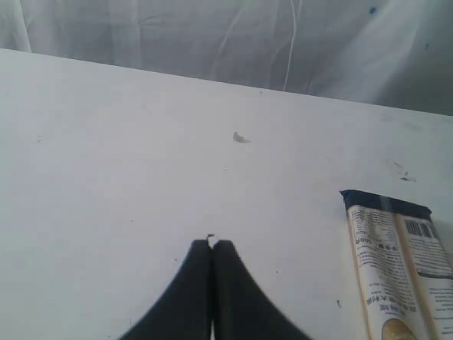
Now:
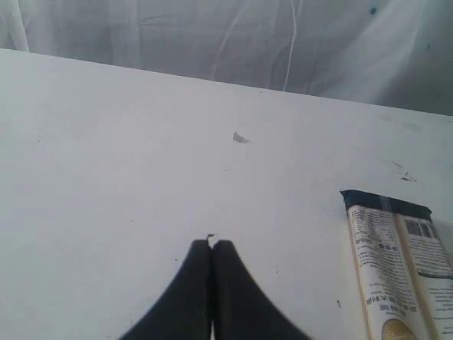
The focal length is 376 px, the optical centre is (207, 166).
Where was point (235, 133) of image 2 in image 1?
[235, 133]
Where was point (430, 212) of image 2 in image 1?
[430, 212]
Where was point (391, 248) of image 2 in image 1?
[391, 248]
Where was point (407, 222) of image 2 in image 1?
[407, 222]
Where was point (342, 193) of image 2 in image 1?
[342, 193]
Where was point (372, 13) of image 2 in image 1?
[371, 12]
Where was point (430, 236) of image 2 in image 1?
[430, 235]
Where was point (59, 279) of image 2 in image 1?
[60, 279]
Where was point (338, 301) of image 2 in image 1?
[338, 301]
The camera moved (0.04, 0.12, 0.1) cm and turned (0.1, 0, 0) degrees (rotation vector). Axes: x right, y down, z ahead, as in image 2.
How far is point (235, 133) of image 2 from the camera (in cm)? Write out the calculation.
Match in image 1: (235, 133)
Lens distortion: small
With the camera's turn undone = (235, 133) rotated by (-0.1, 0, 0) degrees = (235, 134)
Shift in y = 134 - 133 = 1 px, too small to triangulate
Estimated depth ≈ 54.6 cm
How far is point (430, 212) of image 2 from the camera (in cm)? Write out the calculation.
Match in image 1: (430, 212)
Lens distortion: small
With the camera's turn undone = (430, 212) rotated by (-0.1, 0, 0) degrees = (430, 213)
Shift in y = 213 - 212 = 1 px, too small to triangulate
Estimated depth ≈ 40.8 cm
